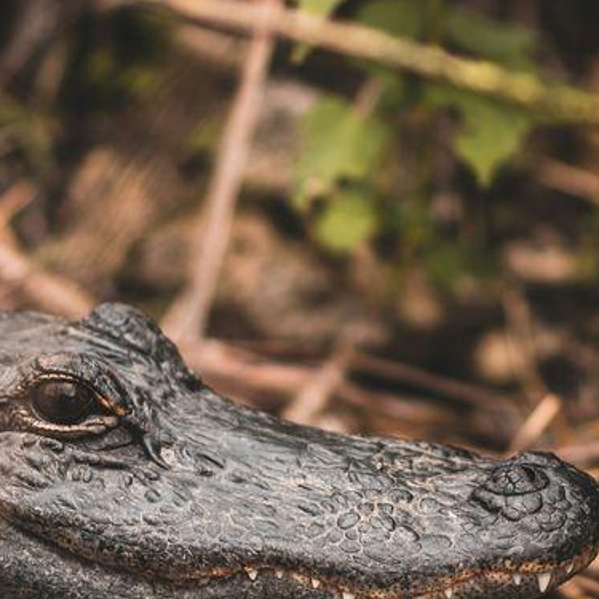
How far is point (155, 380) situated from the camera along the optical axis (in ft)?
8.61

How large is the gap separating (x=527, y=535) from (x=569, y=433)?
1.79 meters

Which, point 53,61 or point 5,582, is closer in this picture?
point 5,582

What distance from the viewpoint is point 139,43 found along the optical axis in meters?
5.34

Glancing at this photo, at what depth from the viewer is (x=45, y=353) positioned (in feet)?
8.37

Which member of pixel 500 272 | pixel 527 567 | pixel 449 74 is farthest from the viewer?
pixel 500 272

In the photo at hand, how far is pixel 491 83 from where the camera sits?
3.78m

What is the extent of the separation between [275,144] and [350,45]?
907 mm

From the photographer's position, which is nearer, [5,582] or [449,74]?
[5,582]

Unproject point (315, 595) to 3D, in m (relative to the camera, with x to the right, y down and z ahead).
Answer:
(0.03, 0.53, 2.28)

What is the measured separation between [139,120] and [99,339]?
253cm

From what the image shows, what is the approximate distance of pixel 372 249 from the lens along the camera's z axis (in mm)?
4634

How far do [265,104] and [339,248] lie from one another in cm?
96

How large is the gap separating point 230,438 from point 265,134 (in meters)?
2.48

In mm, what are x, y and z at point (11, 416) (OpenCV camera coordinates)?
(-553, 225, 2478)

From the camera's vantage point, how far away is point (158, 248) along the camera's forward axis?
471 cm

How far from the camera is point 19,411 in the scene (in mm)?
2477

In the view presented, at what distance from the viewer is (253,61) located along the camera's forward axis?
430 centimetres

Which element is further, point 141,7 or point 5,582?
point 141,7

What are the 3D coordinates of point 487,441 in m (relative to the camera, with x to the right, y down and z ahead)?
(0.60, 0.45, 4.07)

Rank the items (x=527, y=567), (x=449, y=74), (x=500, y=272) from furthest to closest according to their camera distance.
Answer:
1. (x=500, y=272)
2. (x=449, y=74)
3. (x=527, y=567)

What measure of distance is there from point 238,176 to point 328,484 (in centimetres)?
211

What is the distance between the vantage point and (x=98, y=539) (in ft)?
7.70
